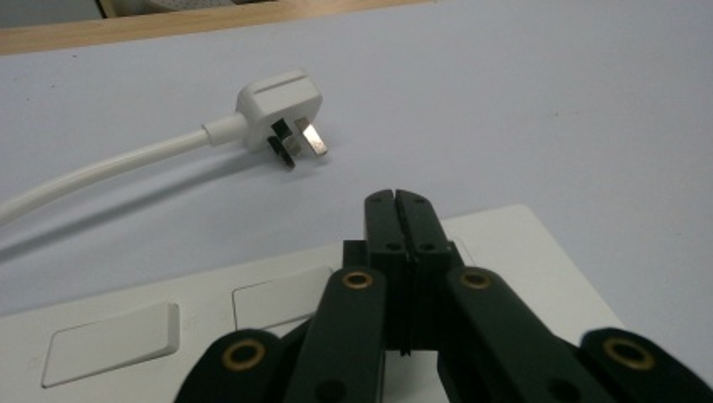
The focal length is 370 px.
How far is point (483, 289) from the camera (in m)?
0.07
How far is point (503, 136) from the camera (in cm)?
20.4
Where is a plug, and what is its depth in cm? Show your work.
Position in the image: (281, 99)
Endpoints: (251, 83), (284, 164)
Apparent size = sqrt((284 - 251)^2 + (164 - 83)^2) = 87 px
Real size: about 3.9 cm
Distance = focal length * real size / apparent size = 370 * 3.9 / 87 = 16.6 cm
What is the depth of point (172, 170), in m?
0.17
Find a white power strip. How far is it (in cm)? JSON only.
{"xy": [110, 348], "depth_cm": 9.1}
